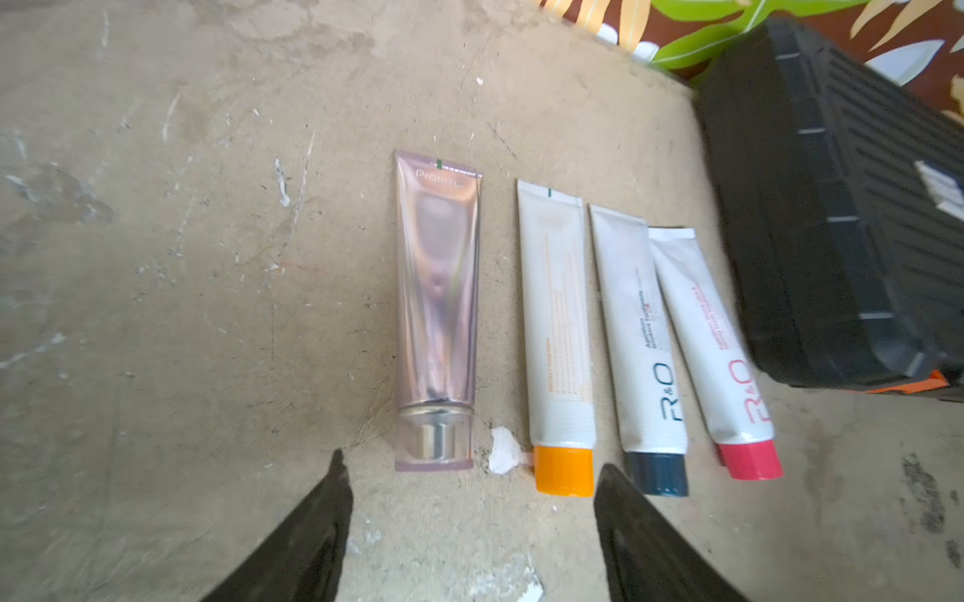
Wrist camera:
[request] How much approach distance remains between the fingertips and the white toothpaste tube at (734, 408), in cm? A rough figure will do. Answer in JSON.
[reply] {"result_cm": 9}
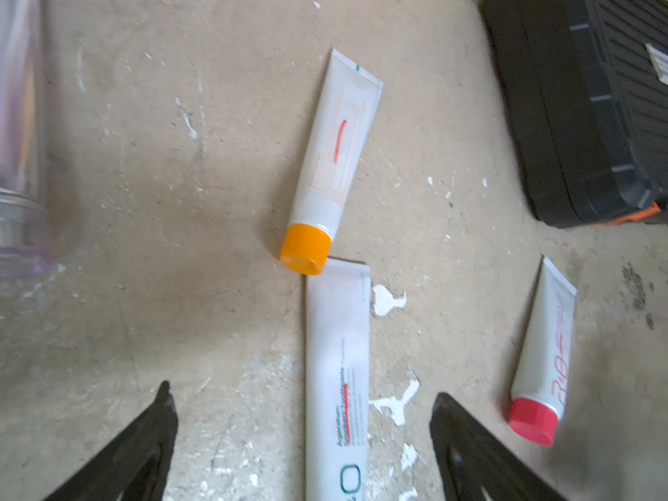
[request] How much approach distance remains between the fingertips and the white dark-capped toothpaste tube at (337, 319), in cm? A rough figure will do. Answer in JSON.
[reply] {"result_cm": 8}
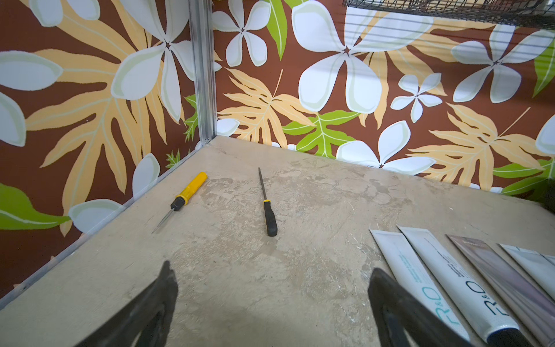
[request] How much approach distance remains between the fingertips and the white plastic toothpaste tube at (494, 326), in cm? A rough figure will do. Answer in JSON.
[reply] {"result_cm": 4}
